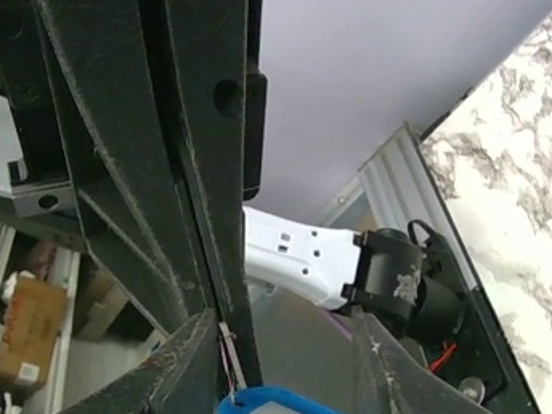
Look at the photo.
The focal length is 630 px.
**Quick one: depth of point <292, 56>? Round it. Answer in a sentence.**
The z-distance from the camera to point <292, 56> is 74 centimeters.

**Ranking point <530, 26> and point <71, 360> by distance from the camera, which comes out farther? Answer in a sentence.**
Given point <530, 26> and point <71, 360>, the farther one from the lens is point <71, 360>.

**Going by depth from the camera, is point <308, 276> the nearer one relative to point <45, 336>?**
Yes

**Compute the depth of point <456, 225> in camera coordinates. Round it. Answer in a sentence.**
Point <456, 225> has a depth from the camera of 68 centimeters.

